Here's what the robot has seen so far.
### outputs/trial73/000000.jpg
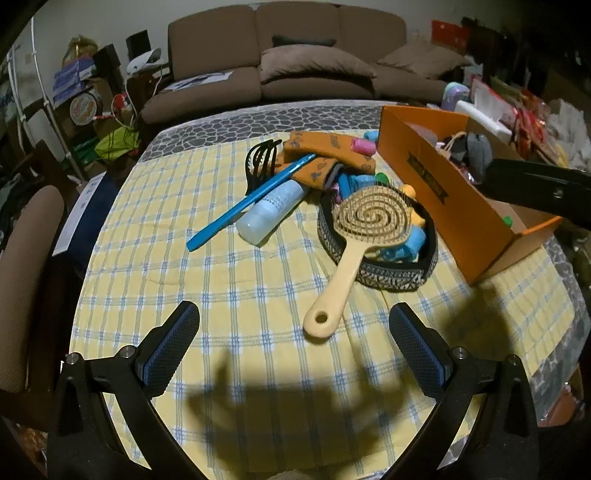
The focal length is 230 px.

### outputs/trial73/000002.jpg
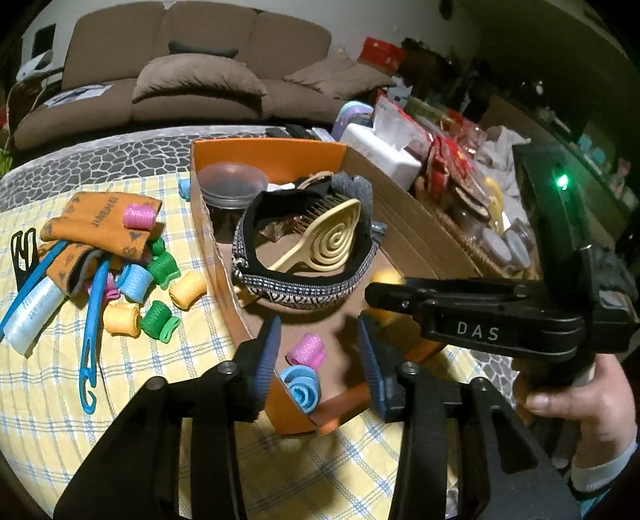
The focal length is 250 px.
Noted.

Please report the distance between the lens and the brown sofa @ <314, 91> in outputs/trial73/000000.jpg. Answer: Roughly 913 mm.
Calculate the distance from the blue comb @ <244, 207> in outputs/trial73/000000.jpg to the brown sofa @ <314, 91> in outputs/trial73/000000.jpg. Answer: Roughly 930 mm.
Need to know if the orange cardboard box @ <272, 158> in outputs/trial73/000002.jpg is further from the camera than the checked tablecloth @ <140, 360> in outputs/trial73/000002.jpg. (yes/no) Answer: Yes.
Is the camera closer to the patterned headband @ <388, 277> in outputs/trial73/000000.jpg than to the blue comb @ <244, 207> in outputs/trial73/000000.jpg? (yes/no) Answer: Yes.
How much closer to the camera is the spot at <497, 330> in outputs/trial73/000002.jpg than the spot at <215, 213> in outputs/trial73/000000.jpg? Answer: 208 mm.
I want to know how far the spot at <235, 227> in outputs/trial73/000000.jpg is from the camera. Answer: Roughly 266 mm.
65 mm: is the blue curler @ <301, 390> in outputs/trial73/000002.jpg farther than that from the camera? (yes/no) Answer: Yes.
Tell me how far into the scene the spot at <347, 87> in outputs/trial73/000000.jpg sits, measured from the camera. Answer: Roughly 919 mm.
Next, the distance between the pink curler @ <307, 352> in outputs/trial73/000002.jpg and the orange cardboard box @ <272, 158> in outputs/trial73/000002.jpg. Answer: Roughly 247 mm.
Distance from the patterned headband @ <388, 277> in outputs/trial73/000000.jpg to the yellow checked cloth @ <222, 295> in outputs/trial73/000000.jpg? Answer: Roughly 169 mm.
